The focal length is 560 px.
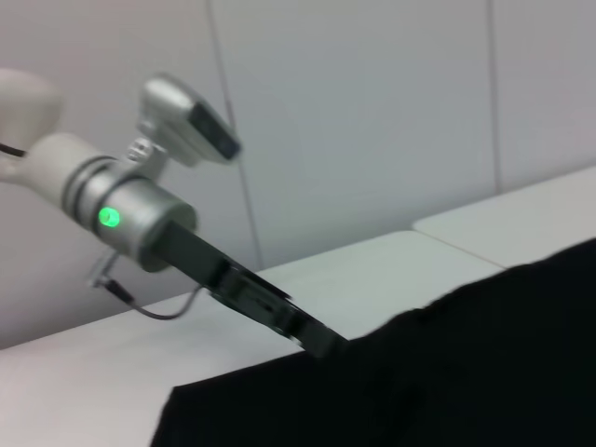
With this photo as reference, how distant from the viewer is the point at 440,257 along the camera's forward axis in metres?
0.68

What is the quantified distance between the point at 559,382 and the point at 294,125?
482 mm

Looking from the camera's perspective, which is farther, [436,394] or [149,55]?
[149,55]

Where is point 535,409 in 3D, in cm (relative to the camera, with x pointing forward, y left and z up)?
(39.1, -15.9, -12.6)

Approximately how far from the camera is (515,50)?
0.83 m

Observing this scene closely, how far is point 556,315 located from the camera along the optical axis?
0.50m

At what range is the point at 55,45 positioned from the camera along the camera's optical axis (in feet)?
2.19

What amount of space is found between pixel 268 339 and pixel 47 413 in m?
0.21

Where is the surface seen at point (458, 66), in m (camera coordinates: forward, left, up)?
(0.812, -0.221, 0.227)

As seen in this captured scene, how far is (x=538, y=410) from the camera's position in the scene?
15.34 inches

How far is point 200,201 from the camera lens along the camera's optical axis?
77.1cm

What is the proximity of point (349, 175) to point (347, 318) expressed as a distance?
29.5cm

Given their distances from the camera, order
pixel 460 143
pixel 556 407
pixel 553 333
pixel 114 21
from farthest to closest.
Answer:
pixel 460 143, pixel 114 21, pixel 553 333, pixel 556 407

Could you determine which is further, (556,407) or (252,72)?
(252,72)

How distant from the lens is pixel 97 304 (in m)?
0.76

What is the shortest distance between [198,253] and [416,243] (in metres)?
0.39

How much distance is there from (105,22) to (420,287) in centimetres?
47.8

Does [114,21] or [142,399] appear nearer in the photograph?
[142,399]

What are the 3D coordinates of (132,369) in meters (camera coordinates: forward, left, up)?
(0.563, 0.169, -0.143)

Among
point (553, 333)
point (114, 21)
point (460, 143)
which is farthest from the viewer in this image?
point (460, 143)

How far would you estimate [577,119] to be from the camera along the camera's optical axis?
894 millimetres

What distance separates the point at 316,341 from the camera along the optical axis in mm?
437

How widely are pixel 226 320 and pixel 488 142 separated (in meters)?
0.49
